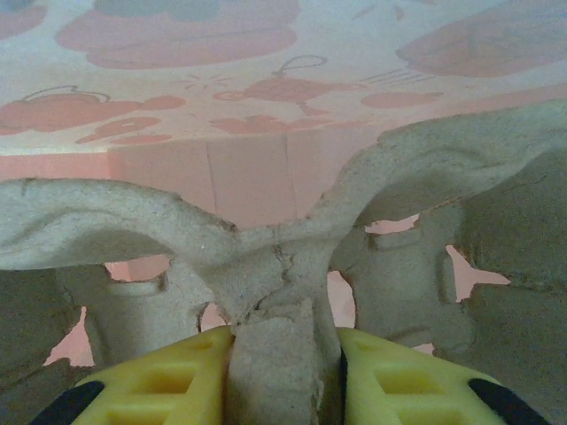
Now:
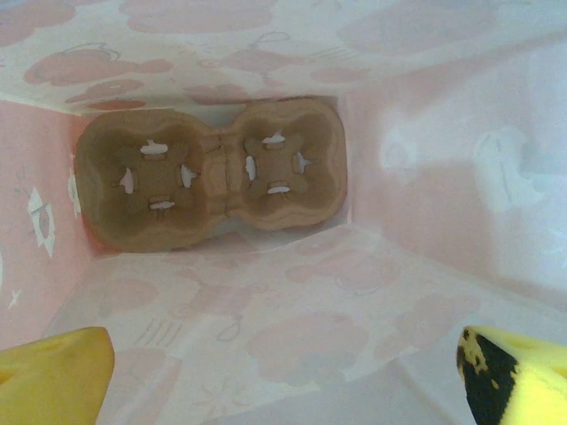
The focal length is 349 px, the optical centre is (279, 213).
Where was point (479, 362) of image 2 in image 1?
on the gripper
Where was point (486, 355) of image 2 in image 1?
on the gripper
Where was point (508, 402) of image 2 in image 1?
on the gripper
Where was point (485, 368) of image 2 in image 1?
on the gripper
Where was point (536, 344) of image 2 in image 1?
on the gripper
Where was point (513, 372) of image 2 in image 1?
on the gripper
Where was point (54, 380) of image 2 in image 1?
on the gripper
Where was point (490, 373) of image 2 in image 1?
on the gripper
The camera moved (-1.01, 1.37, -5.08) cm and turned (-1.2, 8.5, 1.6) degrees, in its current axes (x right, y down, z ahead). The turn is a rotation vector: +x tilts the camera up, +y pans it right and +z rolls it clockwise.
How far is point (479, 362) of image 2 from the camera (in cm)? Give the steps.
Match in image 1: it moves with the camera, so can't triangulate
Estimated depth ≈ 8.4 cm
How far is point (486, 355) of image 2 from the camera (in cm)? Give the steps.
Match in image 1: it moves with the camera, so can't triangulate
Estimated depth ≈ 8.1 cm
